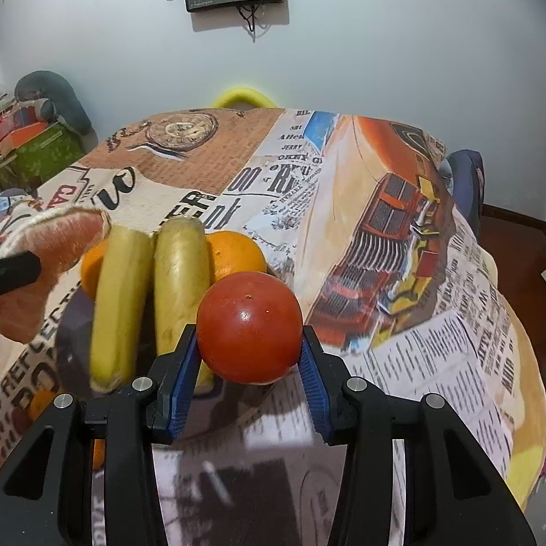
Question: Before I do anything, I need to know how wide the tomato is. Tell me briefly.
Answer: Edge to edge, the tomato spans 1.7 in.

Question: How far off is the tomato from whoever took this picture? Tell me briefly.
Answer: In this image, the depth of the tomato is roughly 3.8 in.

